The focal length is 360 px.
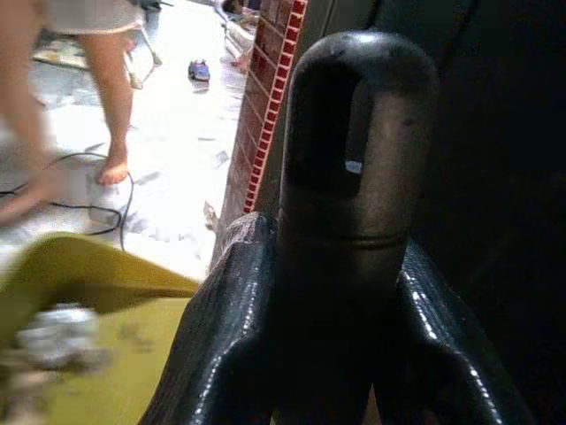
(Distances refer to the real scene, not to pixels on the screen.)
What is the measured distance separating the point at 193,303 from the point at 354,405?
1.52 inches

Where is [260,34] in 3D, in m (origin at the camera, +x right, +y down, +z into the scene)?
(-0.046, -0.347, 0.714)

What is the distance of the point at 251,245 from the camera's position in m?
0.071

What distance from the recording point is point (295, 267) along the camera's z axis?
2.45 inches

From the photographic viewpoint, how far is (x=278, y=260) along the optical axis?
0.214 feet

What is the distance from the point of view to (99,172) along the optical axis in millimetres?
1325

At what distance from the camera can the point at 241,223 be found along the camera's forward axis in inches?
3.49

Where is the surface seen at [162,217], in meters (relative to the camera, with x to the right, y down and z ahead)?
(-0.413, 0.030, 1.221)

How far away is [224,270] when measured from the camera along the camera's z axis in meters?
0.066

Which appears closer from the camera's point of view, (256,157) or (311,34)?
(311,34)

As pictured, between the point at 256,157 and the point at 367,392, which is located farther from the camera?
the point at 256,157

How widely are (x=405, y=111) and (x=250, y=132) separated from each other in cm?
71.7

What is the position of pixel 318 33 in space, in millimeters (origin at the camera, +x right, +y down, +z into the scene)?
(57, -286, 586)

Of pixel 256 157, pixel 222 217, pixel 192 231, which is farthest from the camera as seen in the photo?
pixel 192 231

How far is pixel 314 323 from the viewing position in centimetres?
6.4

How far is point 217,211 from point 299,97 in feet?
3.764

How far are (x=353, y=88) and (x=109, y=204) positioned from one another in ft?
4.239

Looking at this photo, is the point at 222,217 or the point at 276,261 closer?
the point at 276,261

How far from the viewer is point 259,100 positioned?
70.5 centimetres

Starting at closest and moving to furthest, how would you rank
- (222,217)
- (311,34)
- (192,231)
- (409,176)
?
(409,176), (311,34), (222,217), (192,231)

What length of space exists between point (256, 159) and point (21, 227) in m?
0.790

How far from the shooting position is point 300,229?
60 mm
